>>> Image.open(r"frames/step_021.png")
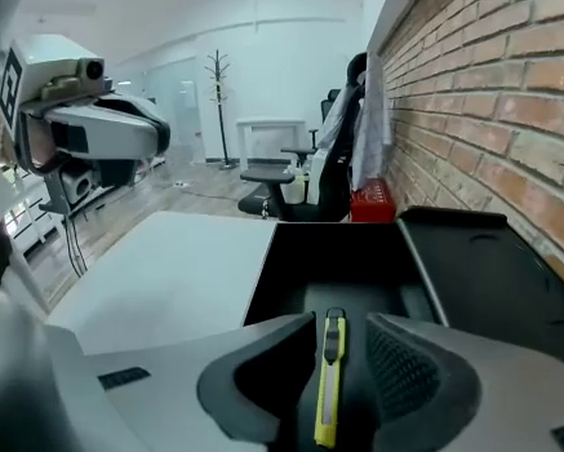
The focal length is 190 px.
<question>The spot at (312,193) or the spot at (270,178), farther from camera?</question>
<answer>spot at (312,193)</answer>
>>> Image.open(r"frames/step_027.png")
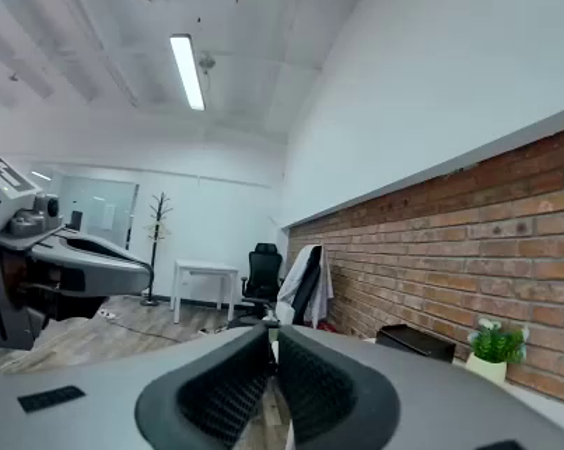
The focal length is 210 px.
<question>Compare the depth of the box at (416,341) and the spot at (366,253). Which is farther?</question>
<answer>spot at (366,253)</answer>
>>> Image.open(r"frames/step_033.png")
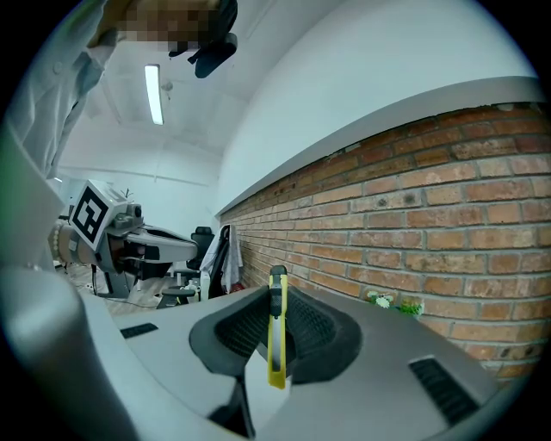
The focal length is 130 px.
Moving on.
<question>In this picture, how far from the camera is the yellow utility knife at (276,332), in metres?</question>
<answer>0.1</answer>
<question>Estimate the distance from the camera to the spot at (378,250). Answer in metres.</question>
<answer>0.4</answer>
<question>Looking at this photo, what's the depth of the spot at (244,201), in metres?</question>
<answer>1.5</answer>
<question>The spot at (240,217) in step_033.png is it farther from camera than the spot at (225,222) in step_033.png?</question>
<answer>No</answer>
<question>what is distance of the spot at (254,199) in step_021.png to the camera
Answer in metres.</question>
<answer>1.1</answer>
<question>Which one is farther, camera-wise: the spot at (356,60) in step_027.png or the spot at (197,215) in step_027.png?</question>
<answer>spot at (197,215) in step_027.png</answer>
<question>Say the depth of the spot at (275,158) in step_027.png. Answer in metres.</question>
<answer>3.7</answer>
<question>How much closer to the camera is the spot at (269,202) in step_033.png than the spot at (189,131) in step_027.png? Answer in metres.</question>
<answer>2.5</answer>
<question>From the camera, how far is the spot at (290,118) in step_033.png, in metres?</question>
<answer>0.6</answer>
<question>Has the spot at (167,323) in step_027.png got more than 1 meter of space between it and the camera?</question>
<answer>Yes</answer>
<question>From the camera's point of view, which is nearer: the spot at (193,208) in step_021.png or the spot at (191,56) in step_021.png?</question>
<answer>spot at (193,208) in step_021.png</answer>
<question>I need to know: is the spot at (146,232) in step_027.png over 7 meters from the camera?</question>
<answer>No</answer>
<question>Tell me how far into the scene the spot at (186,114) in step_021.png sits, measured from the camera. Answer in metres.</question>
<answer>3.1</answer>
